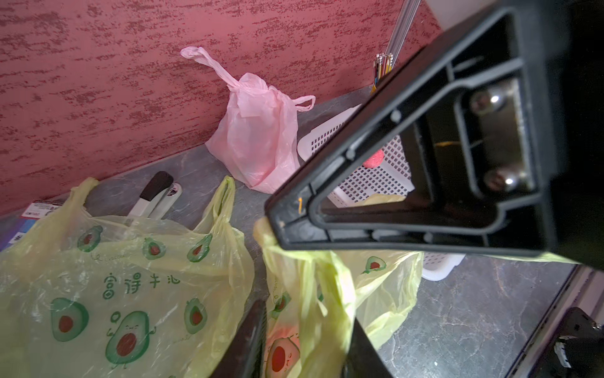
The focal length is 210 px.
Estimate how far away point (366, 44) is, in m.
0.664
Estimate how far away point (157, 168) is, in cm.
51.2
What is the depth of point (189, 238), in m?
0.394
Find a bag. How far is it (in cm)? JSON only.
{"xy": [252, 142], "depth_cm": 43.4}
